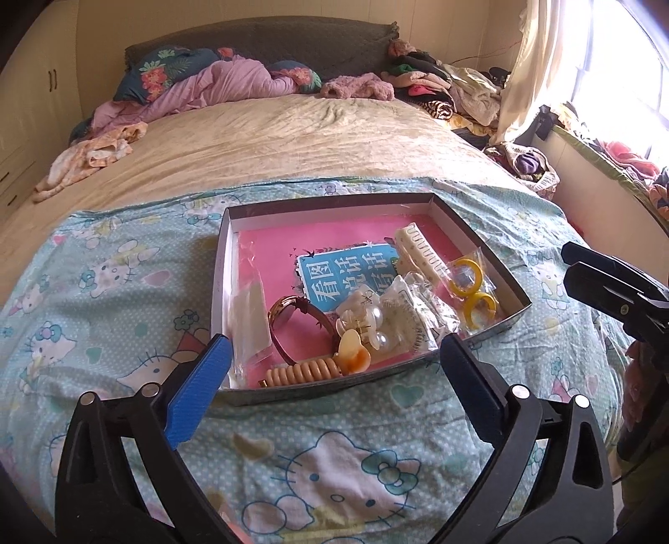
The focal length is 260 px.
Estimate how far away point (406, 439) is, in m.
0.165
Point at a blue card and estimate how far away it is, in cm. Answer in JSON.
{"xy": [330, 274], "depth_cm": 27.1}
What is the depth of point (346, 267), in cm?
28.1
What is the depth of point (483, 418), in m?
0.065
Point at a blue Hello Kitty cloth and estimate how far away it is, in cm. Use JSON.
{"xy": [136, 306], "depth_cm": 21.6}
